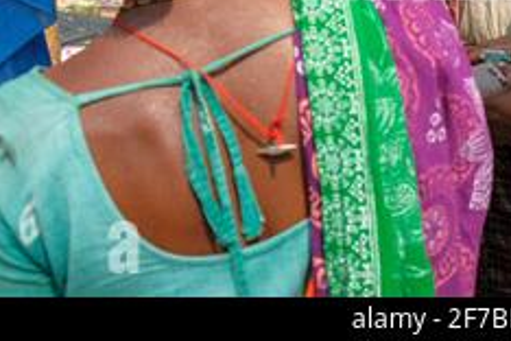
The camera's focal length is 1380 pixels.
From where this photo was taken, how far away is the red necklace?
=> I'd say 0.844 metres.
